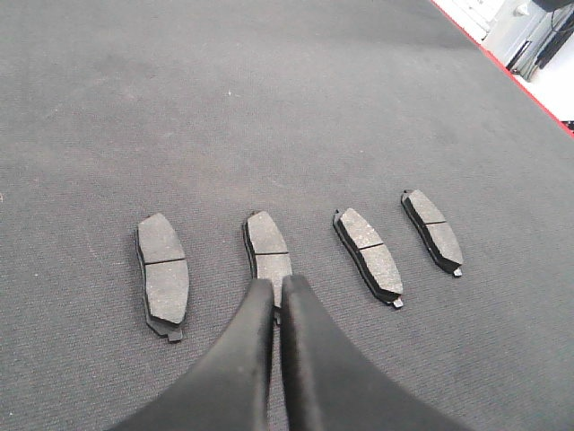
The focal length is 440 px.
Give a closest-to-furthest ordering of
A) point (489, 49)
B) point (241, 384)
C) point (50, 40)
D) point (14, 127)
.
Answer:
point (241, 384), point (14, 127), point (50, 40), point (489, 49)

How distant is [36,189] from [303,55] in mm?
431

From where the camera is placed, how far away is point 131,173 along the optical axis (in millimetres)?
416

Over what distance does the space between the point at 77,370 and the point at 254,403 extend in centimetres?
27.7

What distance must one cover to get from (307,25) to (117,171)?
1.513 ft

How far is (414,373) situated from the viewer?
375 millimetres

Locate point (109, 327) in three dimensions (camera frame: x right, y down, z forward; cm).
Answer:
(-12.1, 9.3, 32.0)

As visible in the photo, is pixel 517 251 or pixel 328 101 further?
pixel 328 101

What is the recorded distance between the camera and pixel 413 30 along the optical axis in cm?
86.6

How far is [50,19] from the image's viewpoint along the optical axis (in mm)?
532

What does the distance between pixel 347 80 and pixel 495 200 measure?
26.4cm

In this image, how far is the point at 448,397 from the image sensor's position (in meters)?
0.37

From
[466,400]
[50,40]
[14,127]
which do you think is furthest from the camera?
[50,40]

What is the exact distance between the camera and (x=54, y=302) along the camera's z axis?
1.049ft

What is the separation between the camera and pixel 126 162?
42.3cm

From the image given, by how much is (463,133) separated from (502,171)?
79 millimetres

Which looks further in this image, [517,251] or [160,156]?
[517,251]

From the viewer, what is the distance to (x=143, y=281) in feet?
1.12

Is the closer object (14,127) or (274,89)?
(14,127)

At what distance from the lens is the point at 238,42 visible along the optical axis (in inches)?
24.80

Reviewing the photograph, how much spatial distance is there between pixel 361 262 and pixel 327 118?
0.23m

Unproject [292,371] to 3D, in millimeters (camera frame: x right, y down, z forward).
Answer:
(3, 32, 82)

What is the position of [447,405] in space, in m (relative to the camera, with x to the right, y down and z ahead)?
(0.138, 0.170, 0.366)
